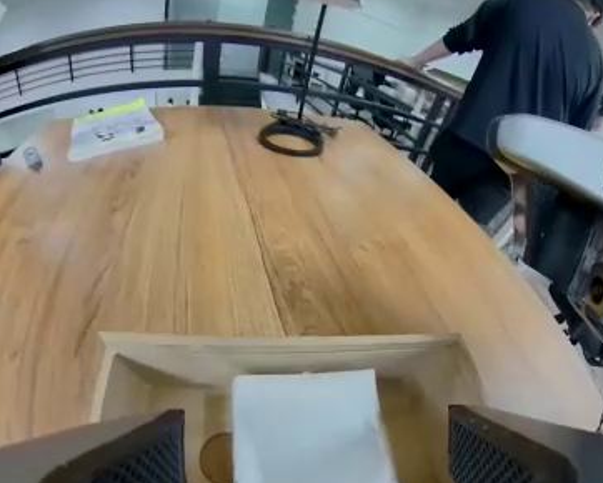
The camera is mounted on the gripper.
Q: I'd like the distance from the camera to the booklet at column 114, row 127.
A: Roughly 46.7 centimeters.
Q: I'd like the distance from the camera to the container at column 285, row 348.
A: Roughly 13.6 centimeters.
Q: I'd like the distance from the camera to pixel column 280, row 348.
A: Roughly 13.5 centimeters.
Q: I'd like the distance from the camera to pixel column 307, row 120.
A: Roughly 65.6 centimeters.
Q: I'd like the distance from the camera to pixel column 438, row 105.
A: Roughly 136.0 centimeters.
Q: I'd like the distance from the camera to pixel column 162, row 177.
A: Roughly 37.8 centimeters.
